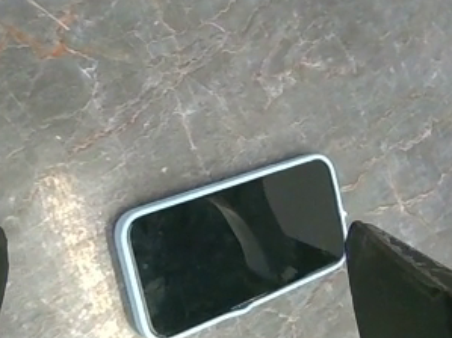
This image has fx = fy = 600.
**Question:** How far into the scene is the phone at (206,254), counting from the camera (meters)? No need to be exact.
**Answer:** 0.33

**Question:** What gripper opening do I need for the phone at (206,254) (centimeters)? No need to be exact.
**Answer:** 8

